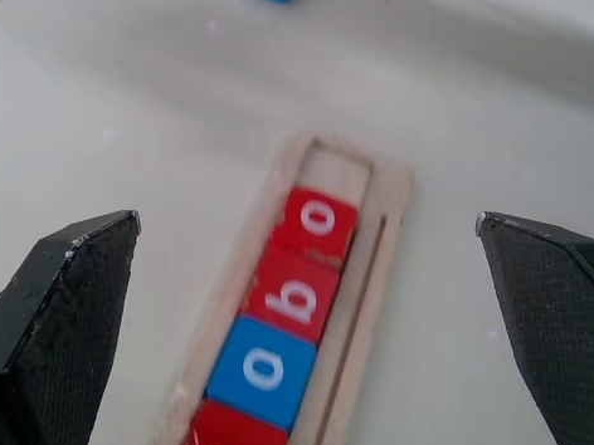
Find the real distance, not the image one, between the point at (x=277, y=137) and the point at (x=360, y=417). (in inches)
5.0 in.
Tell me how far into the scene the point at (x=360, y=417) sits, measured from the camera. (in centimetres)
18.1 cm.
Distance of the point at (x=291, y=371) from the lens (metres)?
0.174 m.
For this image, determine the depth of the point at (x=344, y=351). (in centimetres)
18.9 cm.
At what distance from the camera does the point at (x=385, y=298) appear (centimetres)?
20.6 cm.
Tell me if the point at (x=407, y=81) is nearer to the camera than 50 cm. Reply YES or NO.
YES.
